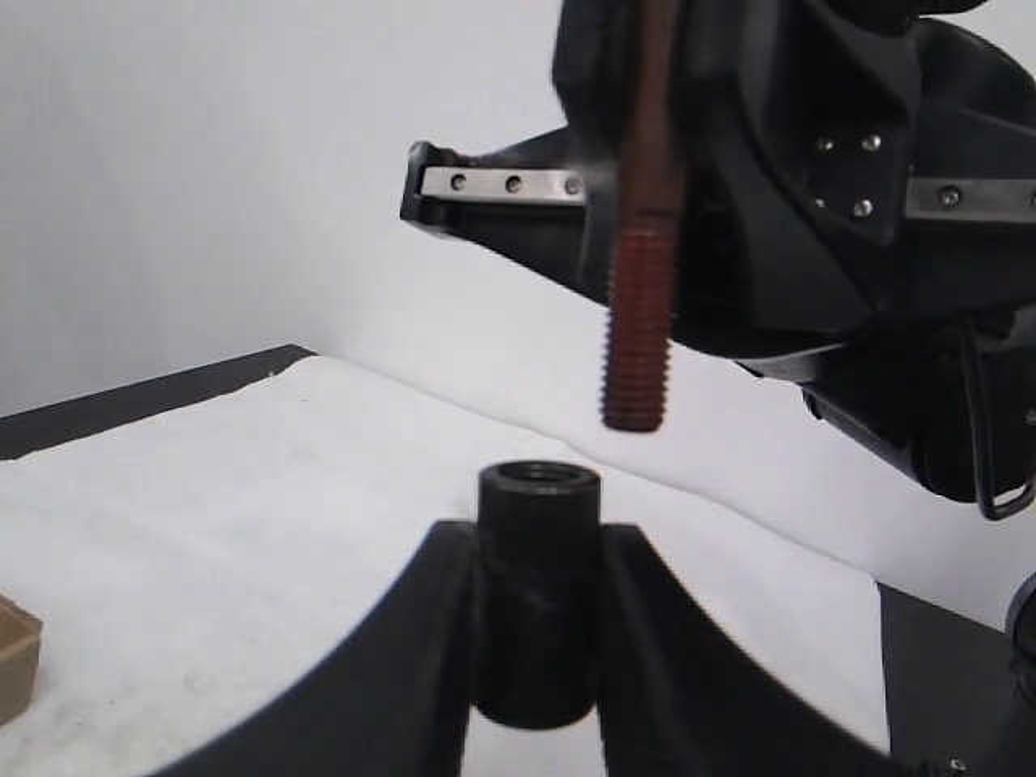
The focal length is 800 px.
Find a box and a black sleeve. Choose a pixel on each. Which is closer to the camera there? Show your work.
Box: pixel (13, 656), depth ≈ 34.4 cm
Black sleeve: pixel (538, 622), depth ≈ 10.4 cm
Compare the depths: 10.4 < 34.4
Answer: black sleeve
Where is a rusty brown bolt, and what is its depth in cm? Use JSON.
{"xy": [640, 324], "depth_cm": 10.8}
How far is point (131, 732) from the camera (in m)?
0.37
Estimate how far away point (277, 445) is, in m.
0.67
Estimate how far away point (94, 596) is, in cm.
44.7
